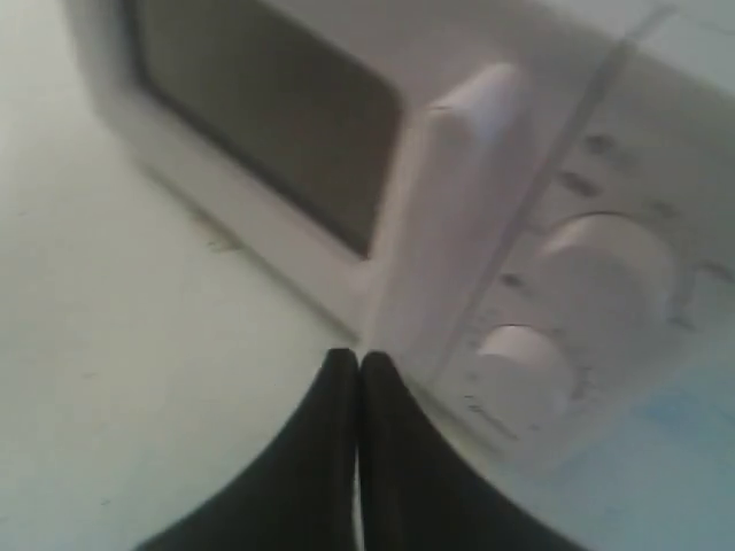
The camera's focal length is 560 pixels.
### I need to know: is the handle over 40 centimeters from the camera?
No

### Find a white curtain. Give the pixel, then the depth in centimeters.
Not visible

